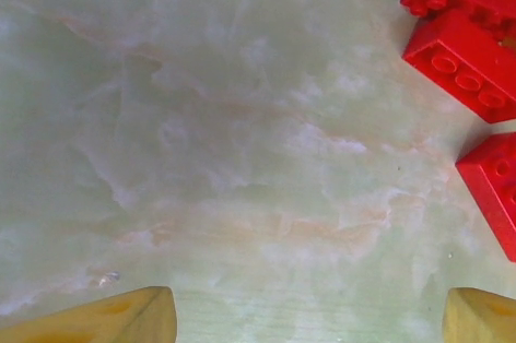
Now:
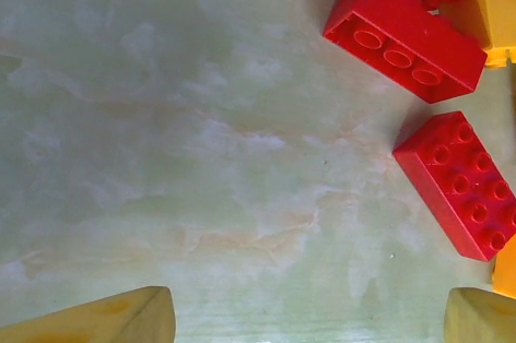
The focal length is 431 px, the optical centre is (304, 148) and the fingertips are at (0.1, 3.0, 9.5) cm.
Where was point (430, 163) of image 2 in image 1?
[493, 174]
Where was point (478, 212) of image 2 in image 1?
out of view
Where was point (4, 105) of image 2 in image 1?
[147, 99]
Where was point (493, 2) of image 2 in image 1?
out of view
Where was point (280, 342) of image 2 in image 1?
[352, 322]
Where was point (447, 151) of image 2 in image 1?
[507, 165]
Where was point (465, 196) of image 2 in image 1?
out of view
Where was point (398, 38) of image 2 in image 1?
[473, 65]
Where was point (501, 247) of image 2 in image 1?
out of view
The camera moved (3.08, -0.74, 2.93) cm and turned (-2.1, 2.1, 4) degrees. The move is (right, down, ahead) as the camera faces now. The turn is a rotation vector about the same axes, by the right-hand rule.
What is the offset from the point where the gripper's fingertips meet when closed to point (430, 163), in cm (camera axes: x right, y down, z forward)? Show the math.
Same point in image 1: (493, 174)
Lens distortion: small
Without the rotation = (493, 174) rotated by (2.1, -2.1, -4) degrees = (475, 145)
Parallax in x = 475 − 430 = 45 px
Pixels from centre = 475 − 304 = 171 px
Depth = (focal length × move right − pixels from centre × move ahead) / parallax = (431 × 3.08 − 171 × 2.93) / 45 = (1327.48 − 501.03) / 45 = 826.45 / 45 = 18.4 cm
Right of the camera = (x − centre x) × depth / focal length = (430 − 304) × 18.4 / 431 = 5.4 cm
Down from the camera = (y − centre y) × depth / focal length = (163 − 148) × 18.4 / 431 = 0.6 cm
Offset = (right, down, depth) − fingertips = (5.4, 0.6, 18.4) − (0.1, 3.0, 9.5) = (5.3, -2.4, 8.9) cm
Is that point where the fingertips would close? no
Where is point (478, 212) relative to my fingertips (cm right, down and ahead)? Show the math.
Same point in image 1: out of view, so can't triangulate
Estimated depth ≈ 19.2 cm
Right of the camera = (x − centre x) × depth / focal length = (478 − 304) × 19.2 / 431 = 7.8 cm
Down from the camera = (y − centre y) × depth / focal length = (212 − 148) × 19.2 / 431 = 2.9 cm
Offset = (right, down, depth) − fingertips = (7.8, 2.9, 19.2) − (0.1, 3.0, 9.5) = (7.7, -0.1, 9.7) cm
Is that point where the fingertips would close? no
